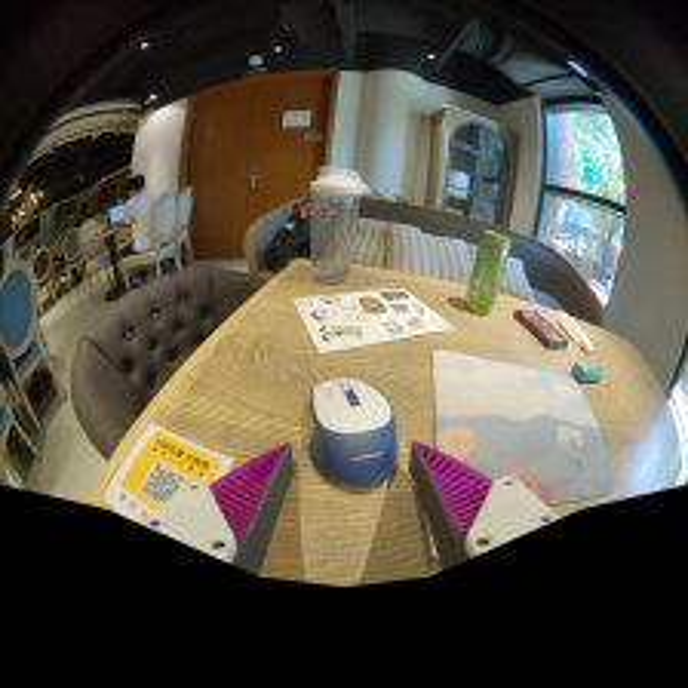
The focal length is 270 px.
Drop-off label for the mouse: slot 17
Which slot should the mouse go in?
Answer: Slot 17.
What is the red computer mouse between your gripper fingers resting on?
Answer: The mouse is blue and white, not red; it's on the wooden table.
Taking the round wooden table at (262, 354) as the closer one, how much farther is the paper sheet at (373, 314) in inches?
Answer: 4.1 inches
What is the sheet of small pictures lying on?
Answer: The wooden table.
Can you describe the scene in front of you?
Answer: I'm facing a wooden table in what looks like a café, with a computer mouse between my purple gripper fingers. Around it are a mouse pad, a sheet of small pictures, a card with a QR code, a clear tumbler and a green container. Behind the table are cushioned seats, a brown door and a window, and a person is sitting at another table on the left.
